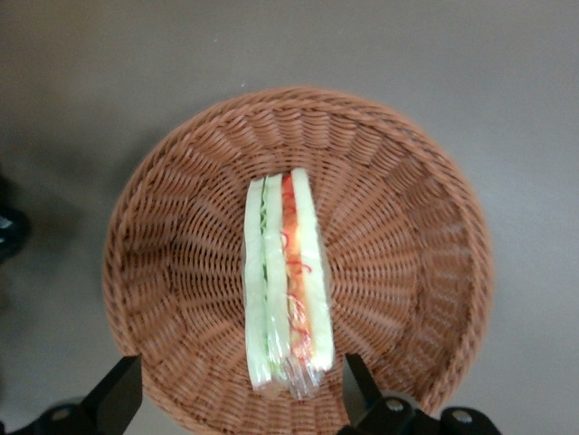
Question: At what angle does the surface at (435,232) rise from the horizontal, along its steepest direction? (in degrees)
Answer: 60°

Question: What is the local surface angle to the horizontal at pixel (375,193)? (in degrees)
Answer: 10°

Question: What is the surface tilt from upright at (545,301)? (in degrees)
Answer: 90°

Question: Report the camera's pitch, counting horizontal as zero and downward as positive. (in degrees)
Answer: 83°

